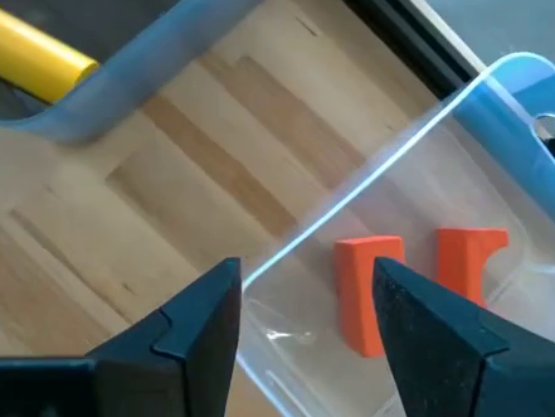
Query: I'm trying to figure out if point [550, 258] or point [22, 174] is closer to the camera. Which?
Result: Point [22, 174].
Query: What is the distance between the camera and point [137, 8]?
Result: 0.239 m.
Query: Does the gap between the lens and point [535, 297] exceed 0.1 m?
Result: Yes.
